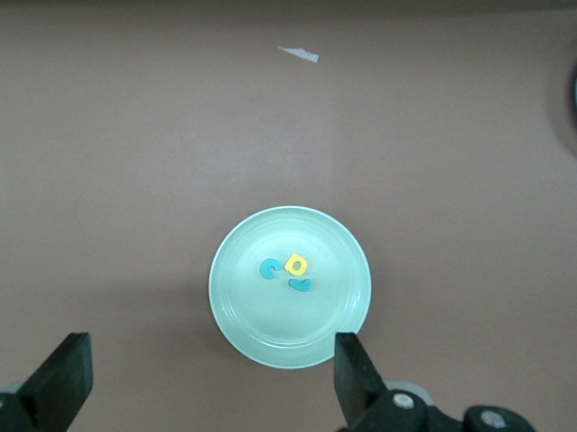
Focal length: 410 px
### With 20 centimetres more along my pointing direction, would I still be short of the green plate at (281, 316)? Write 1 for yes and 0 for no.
1

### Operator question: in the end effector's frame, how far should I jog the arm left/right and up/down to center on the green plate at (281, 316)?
Go 6.1 centimetres right and 13.3 centimetres down.

